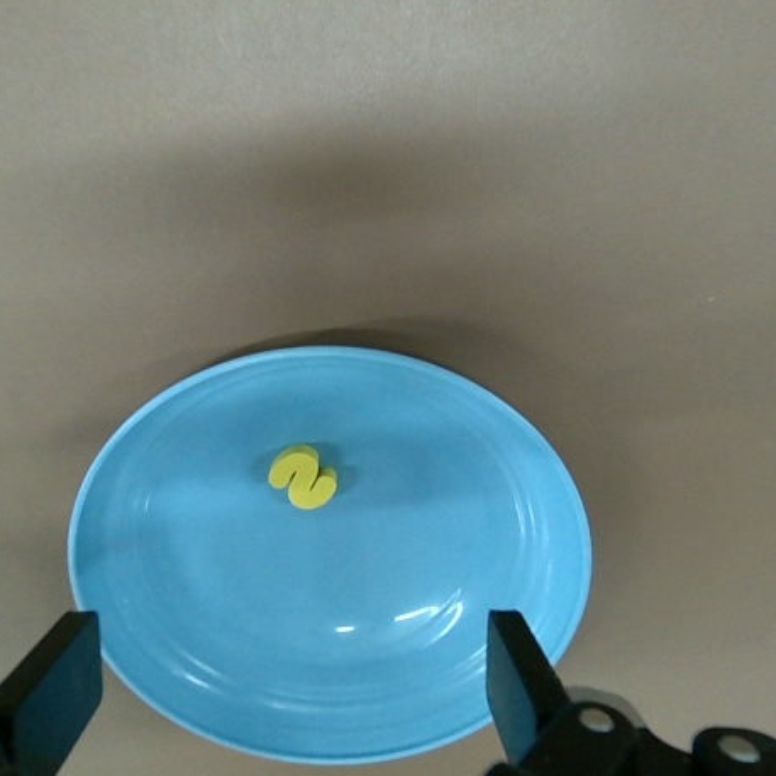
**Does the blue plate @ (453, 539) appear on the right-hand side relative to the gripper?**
Yes.

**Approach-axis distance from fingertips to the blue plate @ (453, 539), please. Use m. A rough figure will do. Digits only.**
0.10

